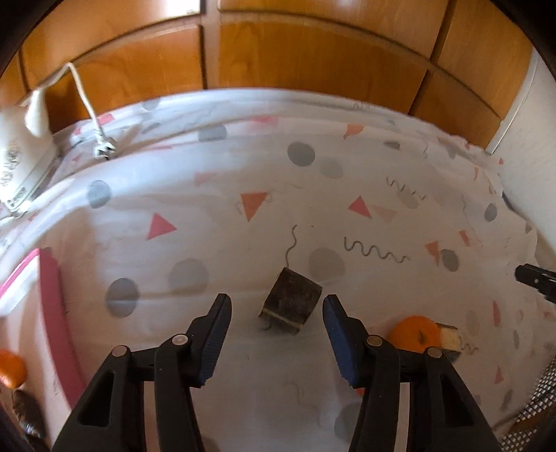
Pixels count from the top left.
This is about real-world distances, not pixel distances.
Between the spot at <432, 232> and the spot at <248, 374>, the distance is 23.0 cm.
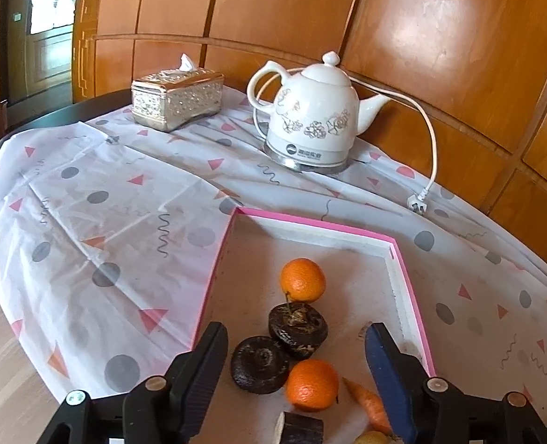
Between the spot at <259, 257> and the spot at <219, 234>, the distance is 5.5 cm.
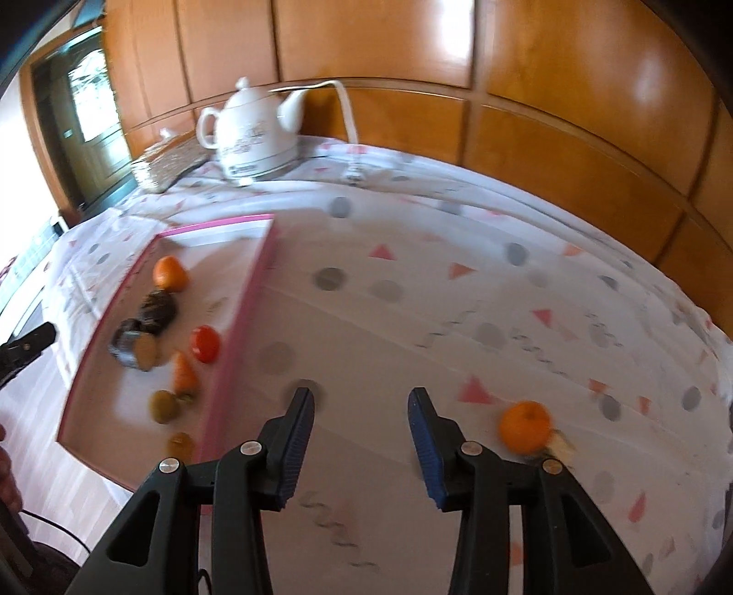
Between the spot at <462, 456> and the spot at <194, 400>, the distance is 20.1 cm.
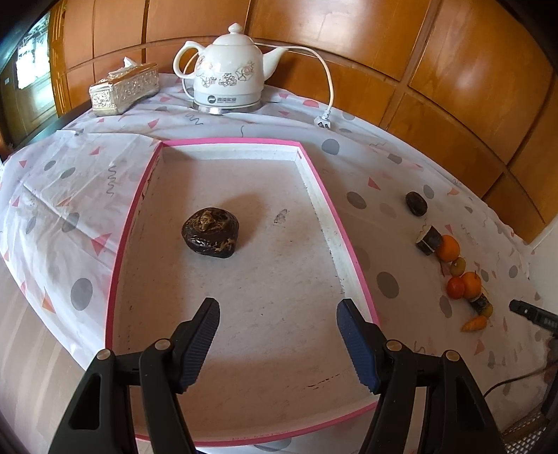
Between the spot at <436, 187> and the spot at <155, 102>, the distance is 65.9 cm.
